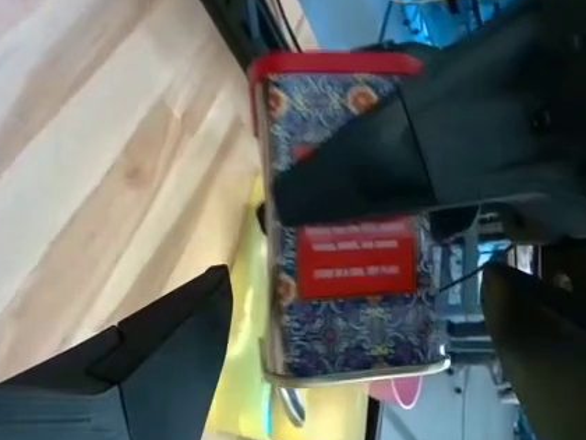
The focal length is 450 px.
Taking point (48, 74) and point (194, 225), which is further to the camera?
point (194, 225)

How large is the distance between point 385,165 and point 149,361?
0.202 feet

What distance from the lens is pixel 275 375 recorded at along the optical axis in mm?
107

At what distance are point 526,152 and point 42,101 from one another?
266 millimetres

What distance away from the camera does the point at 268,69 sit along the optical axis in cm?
11.1

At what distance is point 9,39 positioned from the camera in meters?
0.257

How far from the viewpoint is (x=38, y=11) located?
0.273 metres

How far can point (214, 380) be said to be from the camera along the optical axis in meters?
0.096

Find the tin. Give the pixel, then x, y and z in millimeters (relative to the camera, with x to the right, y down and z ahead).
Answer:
(349, 236), at (13, 4, 107)

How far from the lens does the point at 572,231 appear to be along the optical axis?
0.105 metres

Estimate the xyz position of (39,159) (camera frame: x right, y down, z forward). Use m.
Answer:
(-0.143, -0.034, 0.266)

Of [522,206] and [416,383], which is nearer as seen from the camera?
[522,206]

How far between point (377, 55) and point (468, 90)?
0.026 m

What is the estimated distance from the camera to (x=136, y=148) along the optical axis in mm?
327

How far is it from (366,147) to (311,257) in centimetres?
2.8

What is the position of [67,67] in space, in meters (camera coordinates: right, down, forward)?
(-0.138, -0.093, 0.286)

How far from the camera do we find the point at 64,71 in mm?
284

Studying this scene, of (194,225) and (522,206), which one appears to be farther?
(194,225)
